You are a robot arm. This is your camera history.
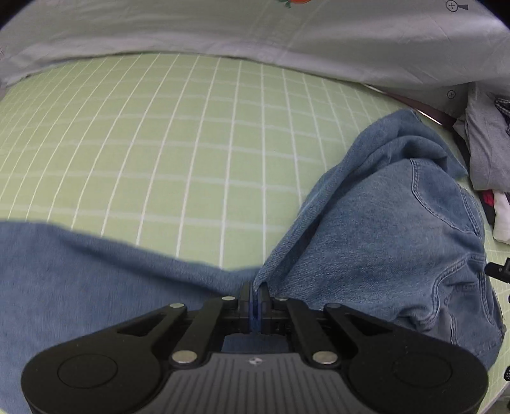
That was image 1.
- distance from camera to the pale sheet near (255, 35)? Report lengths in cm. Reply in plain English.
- Somewhere near 31.3 cm.
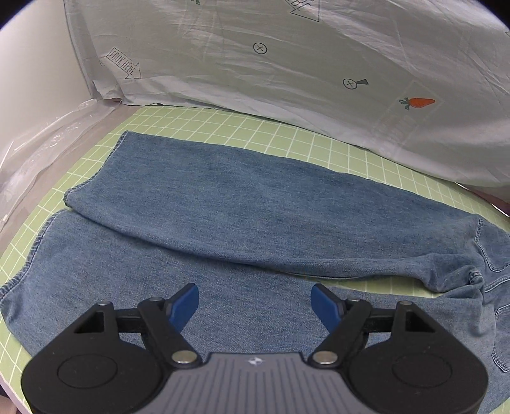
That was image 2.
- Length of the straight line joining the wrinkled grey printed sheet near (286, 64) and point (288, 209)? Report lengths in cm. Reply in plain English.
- I'd say 31.0 cm.
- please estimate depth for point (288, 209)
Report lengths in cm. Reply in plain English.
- The camera is 31.2 cm from point (288, 209).
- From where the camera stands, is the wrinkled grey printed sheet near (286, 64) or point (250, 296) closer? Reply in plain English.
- The nearer one is point (250, 296).
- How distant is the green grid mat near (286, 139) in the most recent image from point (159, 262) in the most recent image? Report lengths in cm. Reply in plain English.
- That's roughly 32.9 cm.
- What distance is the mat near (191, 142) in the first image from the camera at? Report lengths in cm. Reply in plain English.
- It's 24.3 cm away.
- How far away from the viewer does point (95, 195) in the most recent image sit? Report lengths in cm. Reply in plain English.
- Roughly 29.8 cm from the viewpoint.
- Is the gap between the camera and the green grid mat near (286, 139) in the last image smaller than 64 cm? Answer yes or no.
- Yes.
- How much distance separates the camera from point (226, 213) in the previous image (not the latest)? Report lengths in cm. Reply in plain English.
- Looks like 21.7 cm.
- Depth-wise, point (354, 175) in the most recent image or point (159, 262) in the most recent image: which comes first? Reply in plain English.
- That would be point (159, 262) in the most recent image.
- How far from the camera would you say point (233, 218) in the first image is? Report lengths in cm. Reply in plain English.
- It's 21.6 cm away.
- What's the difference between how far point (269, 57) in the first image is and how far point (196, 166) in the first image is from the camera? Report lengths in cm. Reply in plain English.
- The gap is 11.0 cm.
